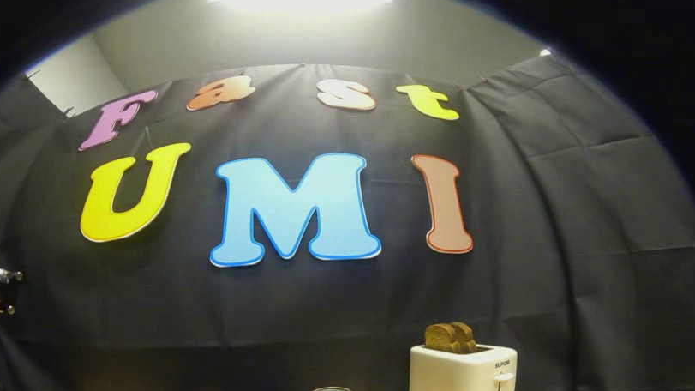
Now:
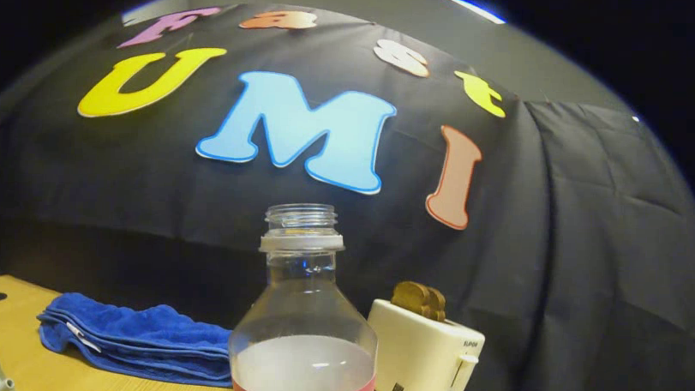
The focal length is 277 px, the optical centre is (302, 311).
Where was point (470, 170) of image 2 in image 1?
[454, 190]
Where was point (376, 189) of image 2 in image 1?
[378, 249]
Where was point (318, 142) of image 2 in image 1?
[312, 222]
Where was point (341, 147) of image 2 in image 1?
[333, 219]
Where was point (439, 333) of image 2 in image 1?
[471, 364]
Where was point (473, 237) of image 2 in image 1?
[484, 251]
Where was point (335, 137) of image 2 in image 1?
[324, 211]
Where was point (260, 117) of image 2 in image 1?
[253, 213]
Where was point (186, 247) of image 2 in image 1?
[235, 346]
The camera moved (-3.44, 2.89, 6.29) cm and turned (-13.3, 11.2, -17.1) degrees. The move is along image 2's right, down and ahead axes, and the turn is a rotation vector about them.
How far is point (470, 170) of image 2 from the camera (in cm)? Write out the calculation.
Match in image 1: (454, 190)
Lens distortion: too large to triangulate
Depth by eye: about 52.1 cm
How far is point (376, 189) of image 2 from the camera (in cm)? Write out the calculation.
Match in image 1: (378, 249)
Lens distortion: too large to triangulate
Depth by eye: about 48.8 cm
